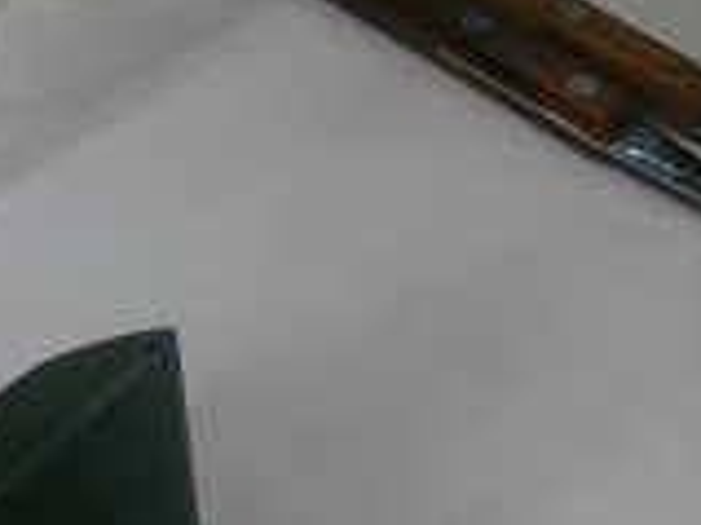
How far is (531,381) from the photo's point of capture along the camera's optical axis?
0.493 ft

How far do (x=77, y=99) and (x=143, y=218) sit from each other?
0.034 metres

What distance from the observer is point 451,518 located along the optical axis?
0.447 feet

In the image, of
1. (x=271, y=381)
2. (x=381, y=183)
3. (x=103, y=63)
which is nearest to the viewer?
(x=271, y=381)

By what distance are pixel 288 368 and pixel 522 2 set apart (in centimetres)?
9.5

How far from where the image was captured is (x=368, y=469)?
0.465 ft

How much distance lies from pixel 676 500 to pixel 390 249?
0.065 m

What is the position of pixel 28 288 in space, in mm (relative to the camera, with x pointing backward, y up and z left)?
(-165, -4, 49)

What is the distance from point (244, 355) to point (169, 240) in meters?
0.028

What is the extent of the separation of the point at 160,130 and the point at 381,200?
0.143 feet

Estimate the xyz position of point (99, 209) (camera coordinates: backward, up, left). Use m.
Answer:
(-0.176, 0.009, 0.041)

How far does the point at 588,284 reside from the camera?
0.163 metres

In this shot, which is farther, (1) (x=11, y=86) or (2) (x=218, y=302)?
(1) (x=11, y=86)

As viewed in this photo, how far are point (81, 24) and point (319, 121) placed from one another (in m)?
0.055

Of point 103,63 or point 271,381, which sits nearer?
point 271,381

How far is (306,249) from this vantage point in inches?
6.68

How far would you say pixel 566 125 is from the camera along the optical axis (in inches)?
7.16

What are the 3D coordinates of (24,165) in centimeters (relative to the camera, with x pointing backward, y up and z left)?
(-18.3, 1.7, 5.5)

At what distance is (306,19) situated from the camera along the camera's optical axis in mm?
210

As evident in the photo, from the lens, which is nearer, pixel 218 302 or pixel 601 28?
pixel 218 302

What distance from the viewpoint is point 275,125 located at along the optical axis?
0.623 ft

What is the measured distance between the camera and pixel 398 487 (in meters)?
0.140

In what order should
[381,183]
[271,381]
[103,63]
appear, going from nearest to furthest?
[271,381], [381,183], [103,63]
